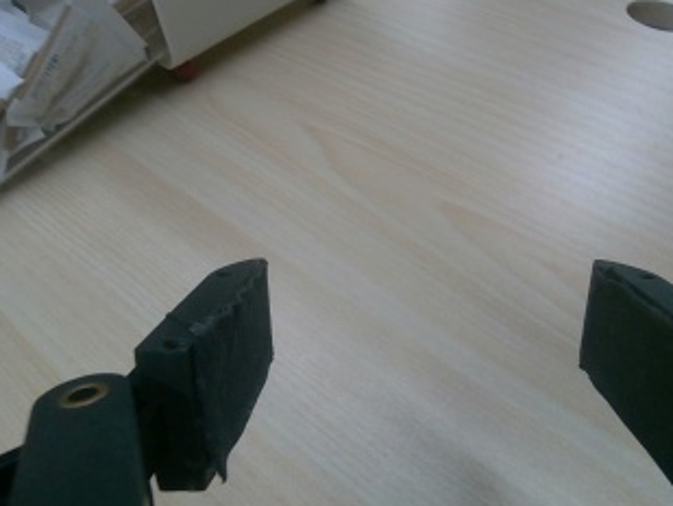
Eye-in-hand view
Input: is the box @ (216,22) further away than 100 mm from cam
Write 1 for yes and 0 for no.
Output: 1
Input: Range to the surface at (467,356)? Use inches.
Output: 6
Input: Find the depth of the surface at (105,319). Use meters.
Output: 0.18
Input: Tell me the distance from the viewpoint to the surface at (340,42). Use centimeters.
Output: 30
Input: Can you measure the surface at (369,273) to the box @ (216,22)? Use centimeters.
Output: 16
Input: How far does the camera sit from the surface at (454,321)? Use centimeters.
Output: 17
